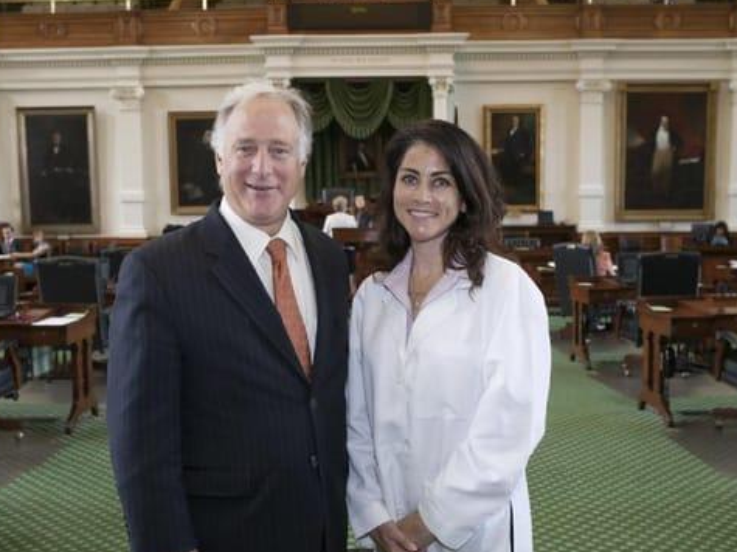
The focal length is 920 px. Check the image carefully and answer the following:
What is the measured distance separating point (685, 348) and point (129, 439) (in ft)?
22.7

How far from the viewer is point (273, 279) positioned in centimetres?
221

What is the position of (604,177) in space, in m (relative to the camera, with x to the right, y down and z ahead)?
(4.24, -1.77, 16.60)

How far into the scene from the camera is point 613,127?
16552 mm

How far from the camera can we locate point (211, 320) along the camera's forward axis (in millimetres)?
2071

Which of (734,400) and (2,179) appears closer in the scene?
(734,400)

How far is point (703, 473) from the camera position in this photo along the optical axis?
19.2ft

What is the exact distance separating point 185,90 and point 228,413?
49.8ft

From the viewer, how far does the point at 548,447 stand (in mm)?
6433

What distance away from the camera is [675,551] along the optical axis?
4555 mm

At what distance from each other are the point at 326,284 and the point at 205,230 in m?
0.33

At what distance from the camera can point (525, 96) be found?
16.6 metres

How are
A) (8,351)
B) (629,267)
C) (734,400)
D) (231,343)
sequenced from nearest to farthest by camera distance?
(231,343)
(8,351)
(734,400)
(629,267)

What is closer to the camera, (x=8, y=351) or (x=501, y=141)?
(x=8, y=351)

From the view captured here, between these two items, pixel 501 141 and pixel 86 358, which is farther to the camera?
pixel 501 141

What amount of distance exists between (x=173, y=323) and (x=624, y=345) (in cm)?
921

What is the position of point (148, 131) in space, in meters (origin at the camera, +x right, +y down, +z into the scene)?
(-4.00, -2.63, 16.58)

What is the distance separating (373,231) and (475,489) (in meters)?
0.86

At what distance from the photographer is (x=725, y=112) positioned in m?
16.5

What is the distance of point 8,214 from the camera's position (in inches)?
653

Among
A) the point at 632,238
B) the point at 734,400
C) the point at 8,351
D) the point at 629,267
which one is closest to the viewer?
the point at 8,351

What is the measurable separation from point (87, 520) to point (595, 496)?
9.49ft

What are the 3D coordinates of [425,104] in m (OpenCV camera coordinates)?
(1.08, -3.22, 17.26)
